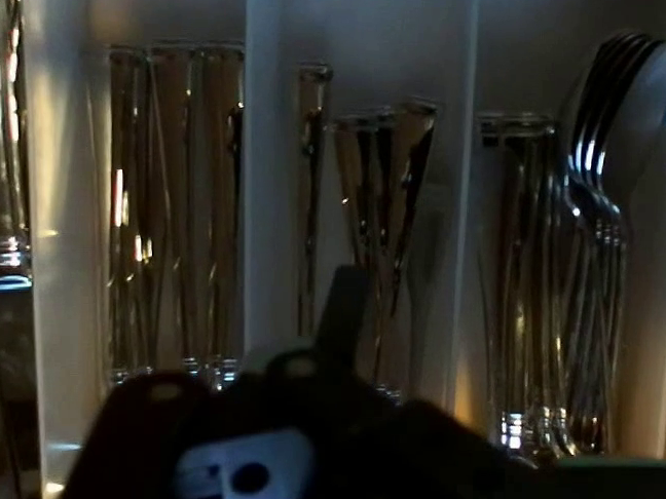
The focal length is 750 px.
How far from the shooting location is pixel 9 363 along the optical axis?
0.994 ft

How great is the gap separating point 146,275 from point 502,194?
13.7cm

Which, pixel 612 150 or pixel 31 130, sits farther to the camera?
pixel 31 130

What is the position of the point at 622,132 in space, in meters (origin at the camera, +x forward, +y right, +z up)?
(0.240, 0.096, 0.039)

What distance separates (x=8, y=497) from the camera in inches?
12.43

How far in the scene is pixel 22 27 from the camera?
273 mm

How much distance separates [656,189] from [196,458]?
196 millimetres

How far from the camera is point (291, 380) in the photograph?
11.4 cm

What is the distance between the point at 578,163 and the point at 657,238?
0.037m

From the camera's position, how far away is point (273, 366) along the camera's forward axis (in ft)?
0.388

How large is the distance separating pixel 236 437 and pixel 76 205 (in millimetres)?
198

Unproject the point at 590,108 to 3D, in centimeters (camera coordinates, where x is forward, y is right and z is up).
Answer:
(24.1, 8.5, 4.7)

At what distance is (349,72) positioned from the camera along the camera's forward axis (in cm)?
27.3

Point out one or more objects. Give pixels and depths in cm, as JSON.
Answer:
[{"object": "spoons", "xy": [625, 110], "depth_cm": 23.5}, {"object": "tray", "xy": [373, 33], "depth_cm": 26.9}]

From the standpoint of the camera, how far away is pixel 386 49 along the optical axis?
0.883ft

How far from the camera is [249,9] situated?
0.263 m
